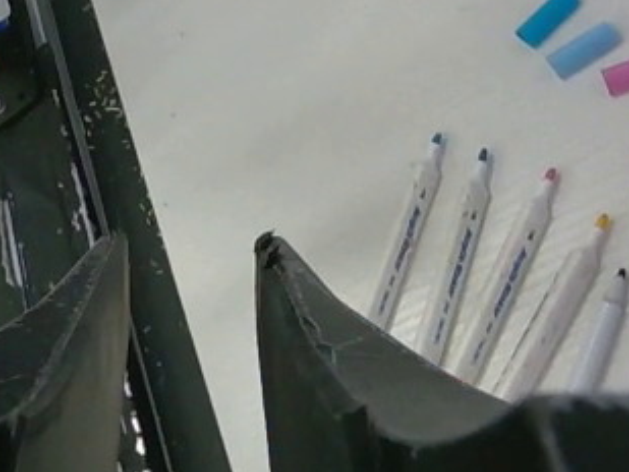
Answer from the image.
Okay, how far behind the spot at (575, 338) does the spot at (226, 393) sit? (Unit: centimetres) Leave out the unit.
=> 7.0
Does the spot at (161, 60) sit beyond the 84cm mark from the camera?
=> no
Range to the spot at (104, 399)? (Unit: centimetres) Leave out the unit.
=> 10.1
